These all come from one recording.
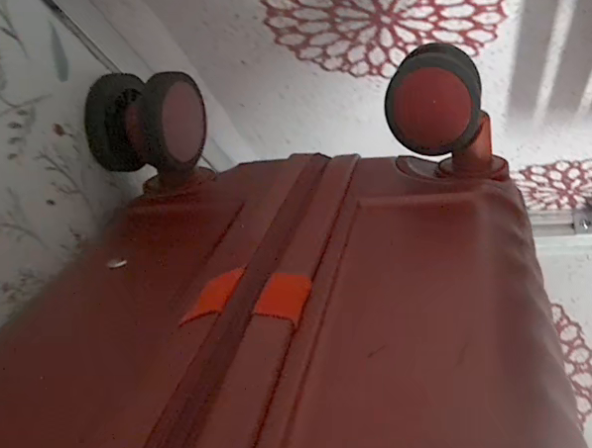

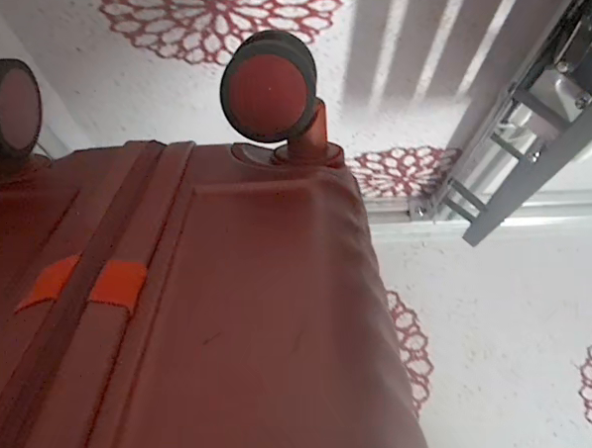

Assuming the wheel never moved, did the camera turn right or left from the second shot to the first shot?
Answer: left
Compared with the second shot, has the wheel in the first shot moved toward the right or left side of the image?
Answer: right
